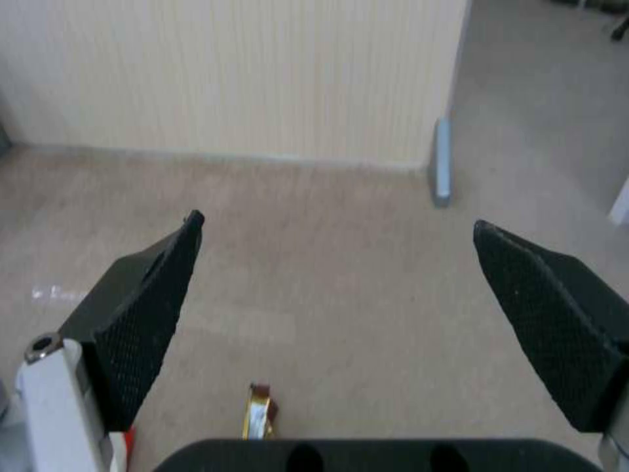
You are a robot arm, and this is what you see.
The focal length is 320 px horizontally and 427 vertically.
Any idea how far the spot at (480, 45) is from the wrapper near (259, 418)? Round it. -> 71 inches
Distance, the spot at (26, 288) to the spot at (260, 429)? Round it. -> 21 inches
